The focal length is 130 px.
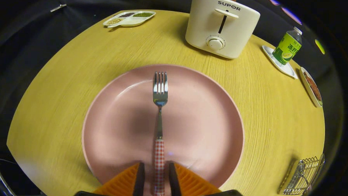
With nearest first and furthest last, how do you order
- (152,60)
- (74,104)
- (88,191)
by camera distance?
(88,191)
(74,104)
(152,60)

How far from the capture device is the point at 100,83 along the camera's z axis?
19.7cm

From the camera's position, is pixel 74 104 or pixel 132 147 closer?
pixel 132 147

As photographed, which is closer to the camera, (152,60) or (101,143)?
(101,143)

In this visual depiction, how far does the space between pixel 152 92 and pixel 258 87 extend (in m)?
0.221

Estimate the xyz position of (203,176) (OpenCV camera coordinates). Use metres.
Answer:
(0.041, 0.110, 0.129)

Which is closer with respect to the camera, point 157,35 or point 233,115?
point 233,115

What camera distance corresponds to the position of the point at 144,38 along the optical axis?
11.19 inches

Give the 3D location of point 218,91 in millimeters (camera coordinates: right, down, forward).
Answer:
(65, -12, 180)

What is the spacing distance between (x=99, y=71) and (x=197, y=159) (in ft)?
0.782

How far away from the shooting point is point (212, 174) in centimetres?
12.9

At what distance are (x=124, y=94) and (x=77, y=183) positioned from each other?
17.4cm

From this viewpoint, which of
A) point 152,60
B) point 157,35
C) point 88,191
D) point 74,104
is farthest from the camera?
point 157,35

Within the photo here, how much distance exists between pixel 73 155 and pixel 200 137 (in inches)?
7.42

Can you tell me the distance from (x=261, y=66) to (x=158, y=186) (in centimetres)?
37.6

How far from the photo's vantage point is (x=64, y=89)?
18.4 cm

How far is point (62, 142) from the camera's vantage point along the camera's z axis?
0.132 metres

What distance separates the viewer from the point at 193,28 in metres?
0.225

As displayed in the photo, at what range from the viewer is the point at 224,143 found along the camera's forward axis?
0.155 metres

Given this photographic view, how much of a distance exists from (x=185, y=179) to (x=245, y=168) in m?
0.118

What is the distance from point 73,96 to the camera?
17.8cm

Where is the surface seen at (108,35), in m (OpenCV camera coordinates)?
(-0.179, -0.221, 0.297)

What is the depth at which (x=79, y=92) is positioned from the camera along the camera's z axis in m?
0.183
